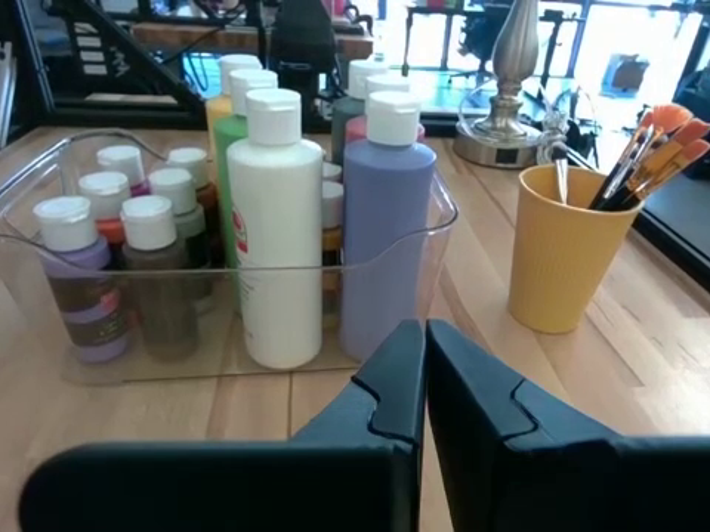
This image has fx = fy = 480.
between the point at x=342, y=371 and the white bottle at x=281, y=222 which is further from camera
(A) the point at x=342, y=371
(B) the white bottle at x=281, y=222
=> A
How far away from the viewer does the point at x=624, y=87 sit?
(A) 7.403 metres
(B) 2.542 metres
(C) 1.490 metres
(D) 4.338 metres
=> D
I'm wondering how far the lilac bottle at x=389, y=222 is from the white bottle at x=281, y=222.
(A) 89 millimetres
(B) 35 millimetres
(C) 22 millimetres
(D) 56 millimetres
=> D
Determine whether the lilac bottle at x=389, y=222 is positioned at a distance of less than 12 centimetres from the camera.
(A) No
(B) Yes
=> A
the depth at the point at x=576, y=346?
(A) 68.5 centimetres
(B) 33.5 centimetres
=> B
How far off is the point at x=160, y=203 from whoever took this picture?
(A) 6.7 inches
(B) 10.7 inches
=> B
